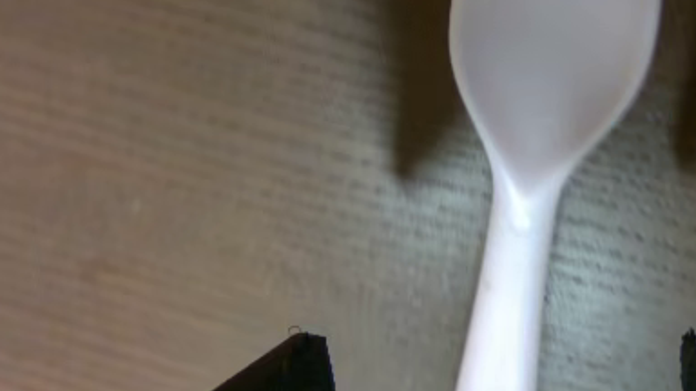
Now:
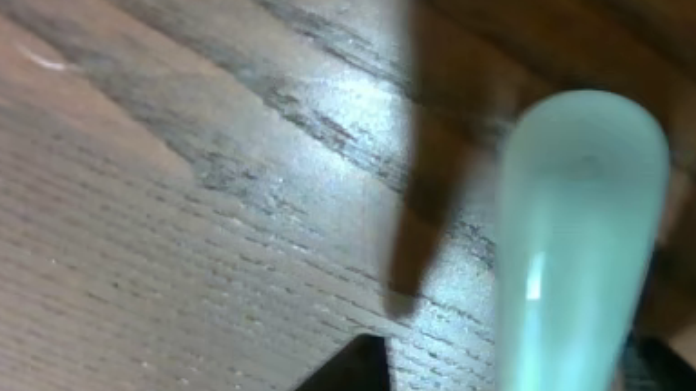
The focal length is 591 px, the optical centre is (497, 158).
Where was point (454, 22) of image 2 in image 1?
out of view
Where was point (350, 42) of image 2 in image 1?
out of view
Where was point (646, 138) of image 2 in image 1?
out of view
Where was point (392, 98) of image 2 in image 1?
out of view
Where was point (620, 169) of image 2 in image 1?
out of view
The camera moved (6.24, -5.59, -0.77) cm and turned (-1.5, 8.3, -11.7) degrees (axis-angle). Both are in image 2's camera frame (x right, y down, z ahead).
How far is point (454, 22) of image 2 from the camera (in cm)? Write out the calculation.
Same point in image 1: out of view, so can't triangulate
Depth ≈ 7.6 cm
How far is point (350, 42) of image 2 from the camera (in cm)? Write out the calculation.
Same point in image 1: out of view, so can't triangulate
Depth ≈ 7.8 cm
